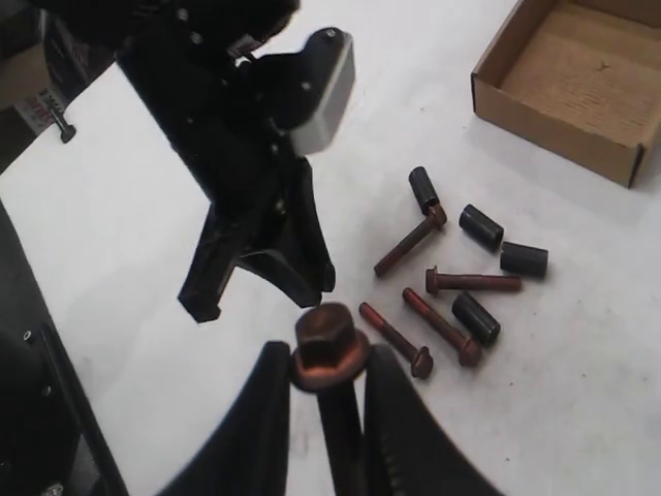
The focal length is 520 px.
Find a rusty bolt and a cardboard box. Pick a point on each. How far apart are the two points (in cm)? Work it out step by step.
Rusty bolt: pixel (437, 281), depth ≈ 39.7 cm
Cardboard box: pixel (568, 74), depth ≈ 47.8 cm
Offset across the image ≈ 22.5 cm
Depth offset = 47.8 − 39.7 = 8.1 cm
Total distance = √(offset across the image² + depth offset²) = √(22.5² + 8.1²) = 23.9 cm
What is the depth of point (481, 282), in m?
0.388
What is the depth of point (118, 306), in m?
0.496
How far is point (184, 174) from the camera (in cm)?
57.1
